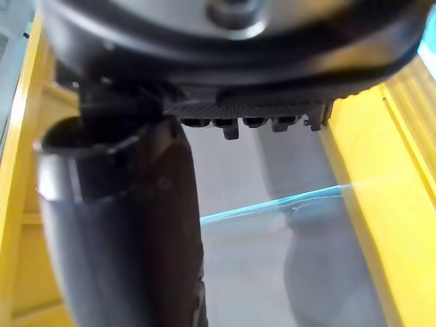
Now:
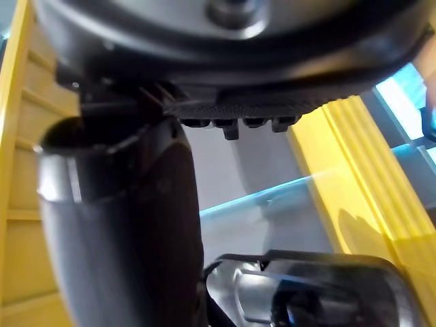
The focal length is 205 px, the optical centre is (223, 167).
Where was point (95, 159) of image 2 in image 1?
on the gripper
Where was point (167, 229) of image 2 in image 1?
on the gripper
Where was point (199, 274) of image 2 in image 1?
on the gripper
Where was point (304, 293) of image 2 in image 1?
out of view
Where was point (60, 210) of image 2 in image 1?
on the gripper
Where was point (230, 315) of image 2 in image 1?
out of view
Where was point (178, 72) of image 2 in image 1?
on the gripper
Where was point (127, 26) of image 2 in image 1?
on the gripper
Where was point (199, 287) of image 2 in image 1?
on the gripper
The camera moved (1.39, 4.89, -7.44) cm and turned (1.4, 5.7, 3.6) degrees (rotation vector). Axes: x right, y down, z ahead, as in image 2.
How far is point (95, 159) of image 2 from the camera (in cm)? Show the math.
Same point in image 1: it moves with the camera, so can't triangulate
Estimated depth ≈ 4.0 cm
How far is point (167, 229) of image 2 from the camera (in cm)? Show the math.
Same point in image 1: it moves with the camera, so can't triangulate
Estimated depth ≈ 5.4 cm
